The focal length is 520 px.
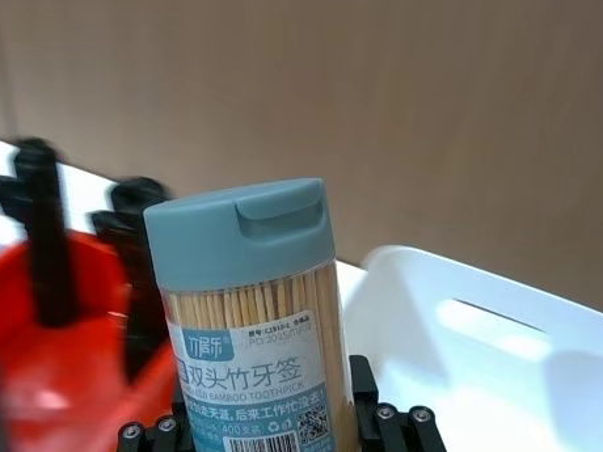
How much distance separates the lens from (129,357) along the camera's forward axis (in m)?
0.367

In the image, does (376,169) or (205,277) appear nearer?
(205,277)

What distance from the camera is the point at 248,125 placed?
52.2 centimetres

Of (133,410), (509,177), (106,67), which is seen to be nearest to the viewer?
(133,410)

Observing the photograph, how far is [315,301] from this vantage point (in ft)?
0.387

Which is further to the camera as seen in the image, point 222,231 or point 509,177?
point 509,177

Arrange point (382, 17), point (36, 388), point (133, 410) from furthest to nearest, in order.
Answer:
point (382, 17) > point (36, 388) > point (133, 410)

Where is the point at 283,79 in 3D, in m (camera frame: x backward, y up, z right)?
(-0.484, 0.138, -0.017)

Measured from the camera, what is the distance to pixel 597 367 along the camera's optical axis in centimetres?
36.9

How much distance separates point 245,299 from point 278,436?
0.033m

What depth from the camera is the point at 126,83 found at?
552 mm

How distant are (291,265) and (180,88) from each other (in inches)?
18.20

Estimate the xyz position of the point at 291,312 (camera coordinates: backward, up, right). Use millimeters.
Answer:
(-114, -19, -2)

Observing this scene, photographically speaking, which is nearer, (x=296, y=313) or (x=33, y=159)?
(x=296, y=313)

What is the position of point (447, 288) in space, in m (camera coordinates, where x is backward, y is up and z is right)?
(-0.390, -0.046, 0.107)

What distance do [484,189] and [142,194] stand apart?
30.0 centimetres

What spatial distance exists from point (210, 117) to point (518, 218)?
1.023 ft

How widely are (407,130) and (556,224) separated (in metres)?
0.150

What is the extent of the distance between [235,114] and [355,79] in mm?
132

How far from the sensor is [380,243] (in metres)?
0.534

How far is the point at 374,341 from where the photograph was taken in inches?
16.70

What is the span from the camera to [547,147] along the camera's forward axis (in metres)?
0.429

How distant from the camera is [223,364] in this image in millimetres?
115
